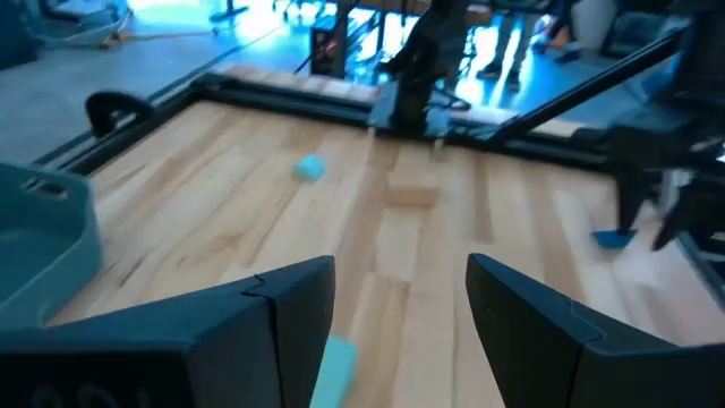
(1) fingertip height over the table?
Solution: 19.9 cm.
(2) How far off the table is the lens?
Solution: 28.2 cm.
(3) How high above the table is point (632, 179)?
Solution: 10.4 cm.
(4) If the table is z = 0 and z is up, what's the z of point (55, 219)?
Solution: 3.0 cm.
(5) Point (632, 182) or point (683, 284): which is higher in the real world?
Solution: Point (632, 182).
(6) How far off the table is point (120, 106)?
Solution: 3.0 cm.
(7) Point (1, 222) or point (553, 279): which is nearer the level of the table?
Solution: Point (553, 279).
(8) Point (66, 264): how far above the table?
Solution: 4.2 cm.
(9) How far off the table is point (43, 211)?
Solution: 3.7 cm.
